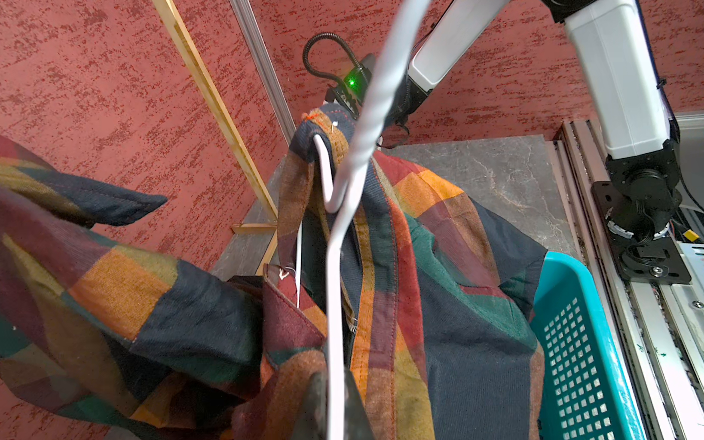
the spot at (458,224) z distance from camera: 0.290 m.
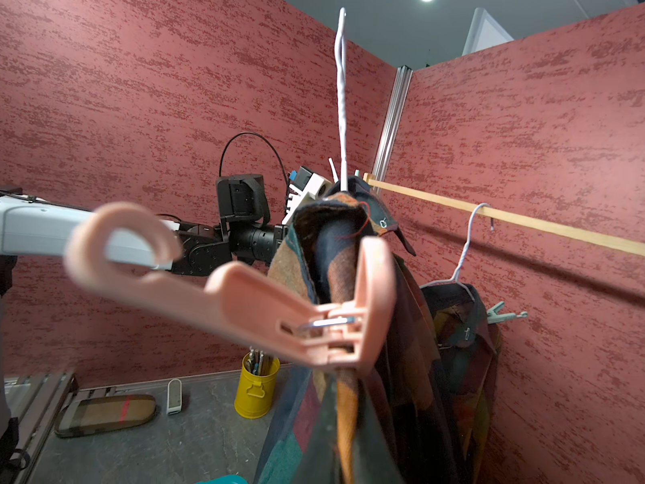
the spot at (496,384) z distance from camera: 0.511 m.
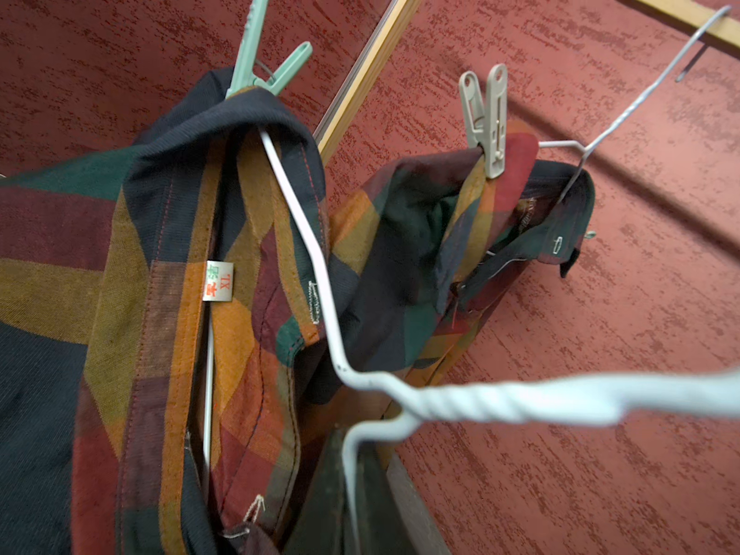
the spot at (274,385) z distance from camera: 0.147 m.
